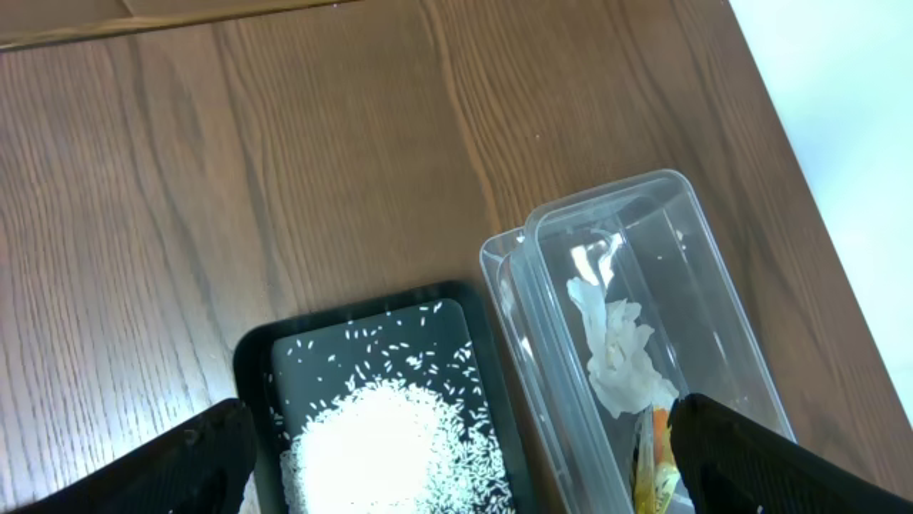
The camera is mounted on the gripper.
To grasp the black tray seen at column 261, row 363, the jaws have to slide left.
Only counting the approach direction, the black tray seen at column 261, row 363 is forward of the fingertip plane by 218 mm.
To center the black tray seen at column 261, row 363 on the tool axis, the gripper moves 155 mm left and 162 mm down.
